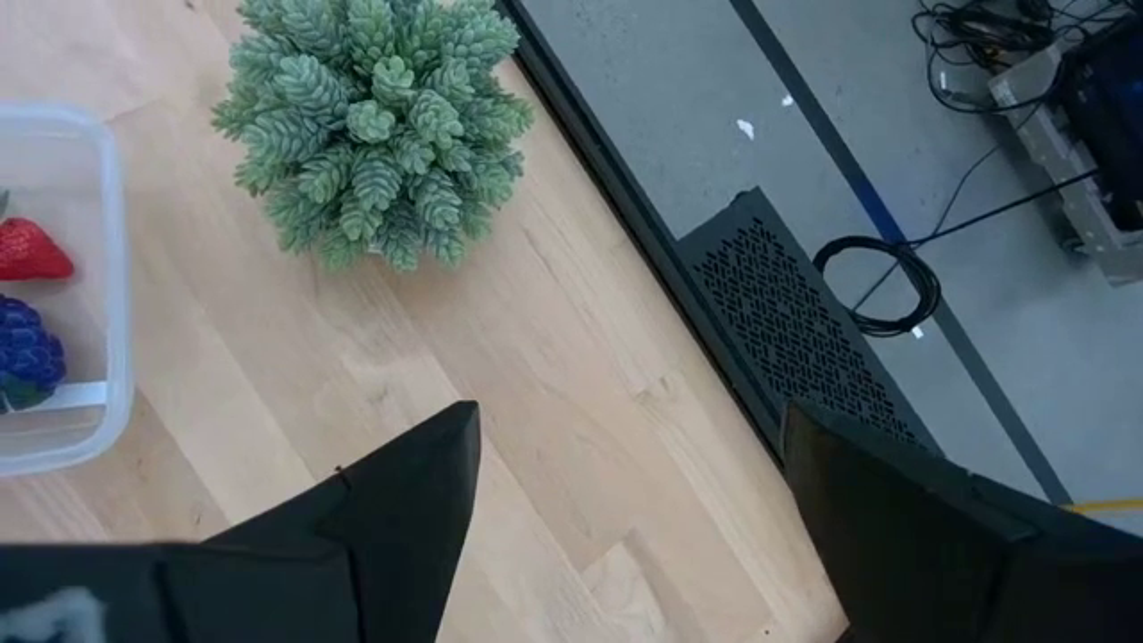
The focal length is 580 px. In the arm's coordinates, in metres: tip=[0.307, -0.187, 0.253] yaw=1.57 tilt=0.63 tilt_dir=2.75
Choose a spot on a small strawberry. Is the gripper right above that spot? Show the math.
Small strawberry: pixel (33, 259)
Spot straight below the gripper: (477, 444)
Gap right in the image: about -0.229 m
Gap up in the image: about 0.087 m
Image right, in the arm's axes = (cos(yaw), sin(yaw)) = (cos(1.57), sin(1.57)) = (0.001, 1.000)
Image up, in the arm's axes = (-sin(yaw), cos(yaw)) = (-1.000, 0.001)
Move = gap right * image right + gap up * image up = -0.229 * (0.001, 1.000) + 0.087 * (-1.000, 0.001) = (-0.087, -0.229) m
Goal = tip + move = (0.307, -0.187) + (-0.087, -0.229) = (0.220, -0.416) m
Length of the move = sqrt((-0.087)^2 + (-0.229)^2) = 0.245 m
Lined up (within 0.02 m)? 0.245 >= 0.02, so no
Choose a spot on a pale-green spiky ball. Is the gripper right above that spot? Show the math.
Pale-green spiky ball: pixel (370, 113)
Spot straight below the gripper: (477, 444)
Gap right in the image: about -0.065 m
Gap up in the image: about 0.132 m
Image right, in the arm's axes = (cos(yaw), sin(yaw)) = (cos(1.57), sin(1.57)) = (0.001, 1.000)
Image up, in the arm's axes = (-sin(yaw), cos(yaw)) = (-1.000, 0.001)
Move = gap right * image right + gap up * image up = -0.065 * (0.001, 1.000) + 0.132 * (-1.000, 0.001) = (-0.132, -0.065) m
Goal = tip + move = (0.307, -0.187) + (-0.132, -0.065) = (0.175, -0.252) m
Length of the move = sqrt((-0.132)^2 + (-0.065)^2) = 0.147 m
Lined up (within 0.02 m)? 0.147 >= 0.02, so no
